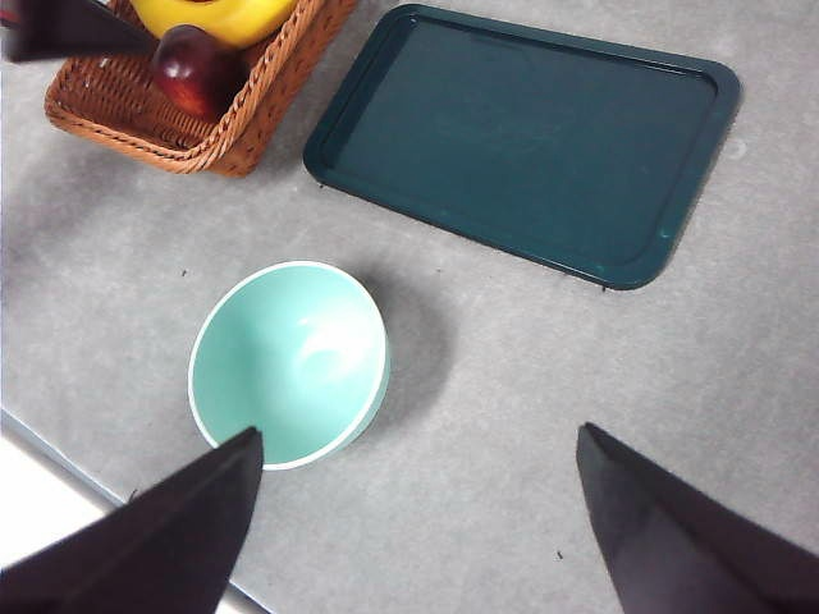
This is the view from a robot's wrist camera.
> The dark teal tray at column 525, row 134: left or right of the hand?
right
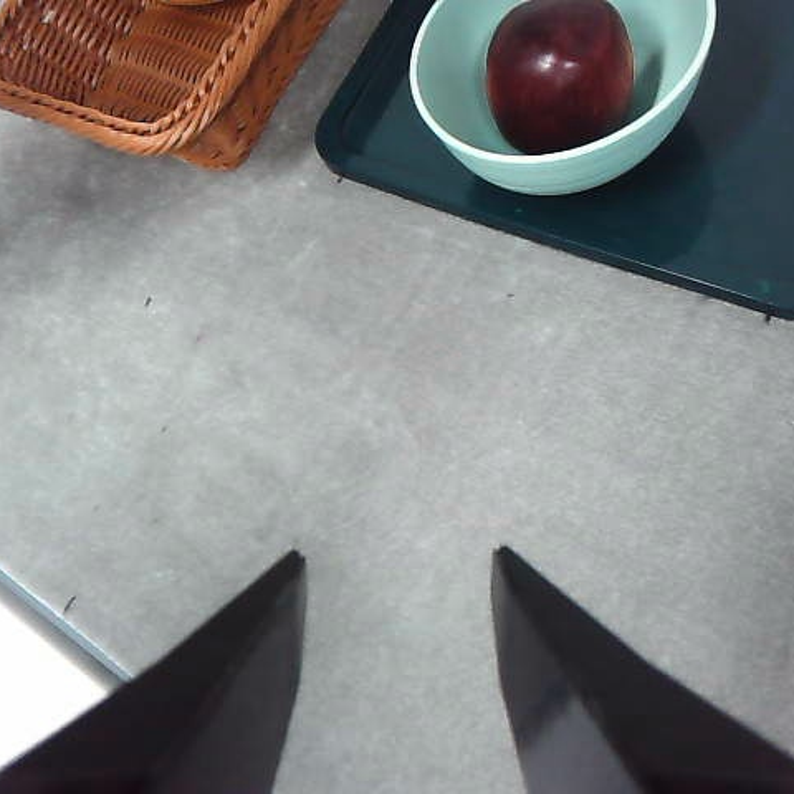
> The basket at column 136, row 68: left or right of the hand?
left
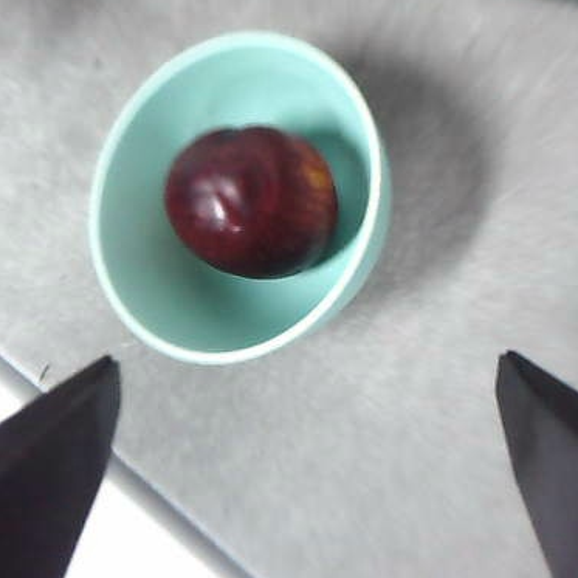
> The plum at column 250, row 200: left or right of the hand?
left
